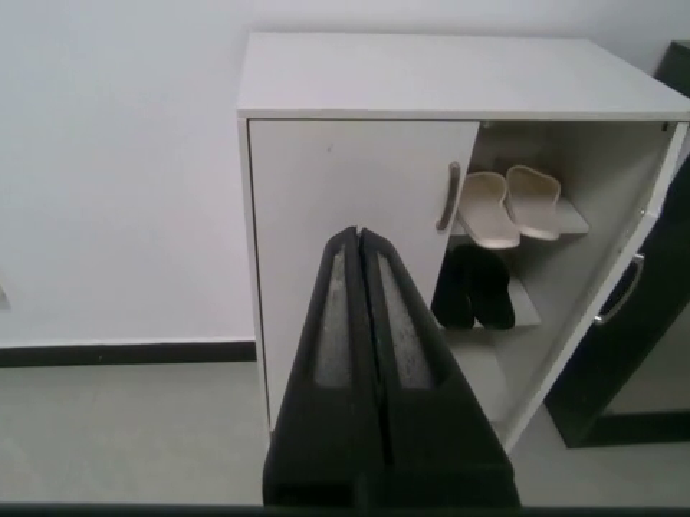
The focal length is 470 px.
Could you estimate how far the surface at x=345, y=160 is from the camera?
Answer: 20.2 in
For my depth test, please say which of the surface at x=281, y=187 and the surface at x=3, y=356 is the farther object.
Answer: The surface at x=3, y=356
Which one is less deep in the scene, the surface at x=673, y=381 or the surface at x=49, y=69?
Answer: The surface at x=49, y=69
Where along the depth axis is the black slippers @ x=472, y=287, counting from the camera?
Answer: 35.3 in
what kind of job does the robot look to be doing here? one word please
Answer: tidying
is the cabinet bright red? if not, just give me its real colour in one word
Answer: white
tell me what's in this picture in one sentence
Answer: a black gripper points toward a white cabinet with its right door open, showing a light pair of slippers above a black pair on the shelves.
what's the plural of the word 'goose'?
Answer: the plural of 'goose' is 'geese'.
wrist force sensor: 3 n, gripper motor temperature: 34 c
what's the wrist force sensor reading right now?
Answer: the wrist force sensor reads 3 n.
